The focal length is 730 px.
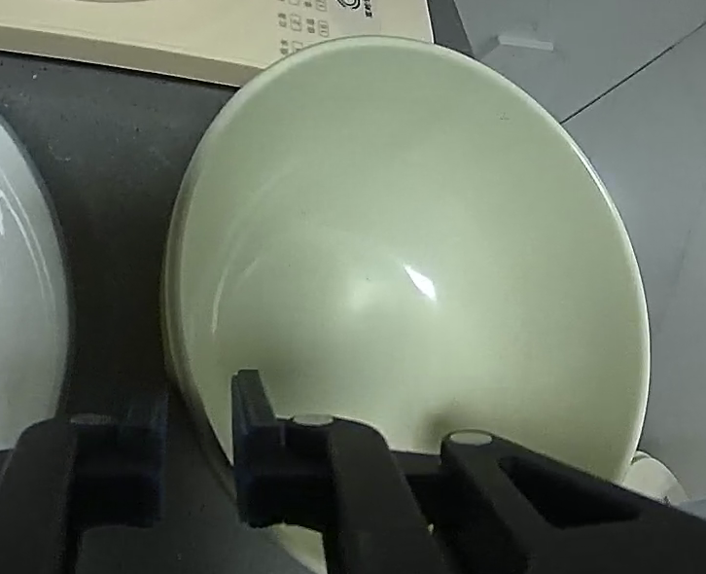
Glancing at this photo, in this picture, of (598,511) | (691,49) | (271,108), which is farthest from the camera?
(691,49)

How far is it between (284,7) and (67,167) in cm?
9.9

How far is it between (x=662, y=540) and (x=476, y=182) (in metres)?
0.178

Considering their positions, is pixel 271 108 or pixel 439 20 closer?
pixel 271 108

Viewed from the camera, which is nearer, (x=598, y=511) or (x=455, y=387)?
(x=598, y=511)

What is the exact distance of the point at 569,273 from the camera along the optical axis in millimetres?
238

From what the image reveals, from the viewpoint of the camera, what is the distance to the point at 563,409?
231 mm

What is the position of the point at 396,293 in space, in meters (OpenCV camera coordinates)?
(0.015, 0.002, 0.256)

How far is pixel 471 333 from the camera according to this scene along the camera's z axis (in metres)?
0.255

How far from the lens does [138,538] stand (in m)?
0.206

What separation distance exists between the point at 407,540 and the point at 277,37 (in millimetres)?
209

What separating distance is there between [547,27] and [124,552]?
0.676 m

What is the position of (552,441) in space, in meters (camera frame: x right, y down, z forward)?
(0.066, 0.050, 0.228)

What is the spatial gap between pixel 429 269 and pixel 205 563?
0.124 meters

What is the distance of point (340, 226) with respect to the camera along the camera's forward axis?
24.2 cm

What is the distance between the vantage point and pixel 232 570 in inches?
8.60

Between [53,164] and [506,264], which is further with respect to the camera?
[506,264]

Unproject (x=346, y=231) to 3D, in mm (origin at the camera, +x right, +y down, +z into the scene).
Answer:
(-2, -19, 244)

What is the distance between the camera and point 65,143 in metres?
0.225

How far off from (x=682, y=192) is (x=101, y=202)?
81.4 centimetres

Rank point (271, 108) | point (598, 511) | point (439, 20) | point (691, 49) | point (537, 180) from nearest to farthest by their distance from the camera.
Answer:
point (598, 511) < point (271, 108) < point (537, 180) < point (439, 20) < point (691, 49)

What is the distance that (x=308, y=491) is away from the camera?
108mm

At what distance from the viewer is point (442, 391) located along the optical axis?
25.3 cm
